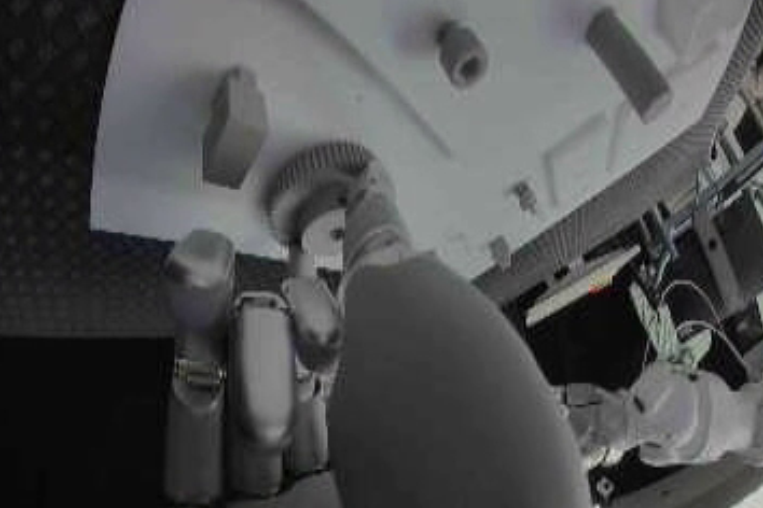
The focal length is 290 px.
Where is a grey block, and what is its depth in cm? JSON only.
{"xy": [233, 128], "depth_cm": 6.5}
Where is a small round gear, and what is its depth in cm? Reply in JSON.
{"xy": [317, 192], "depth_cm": 12.4}
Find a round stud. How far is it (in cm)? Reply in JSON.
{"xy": [462, 52], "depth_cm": 6.6}
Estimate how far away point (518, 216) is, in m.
0.253
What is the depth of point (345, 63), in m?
0.086
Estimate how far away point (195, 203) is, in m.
0.111
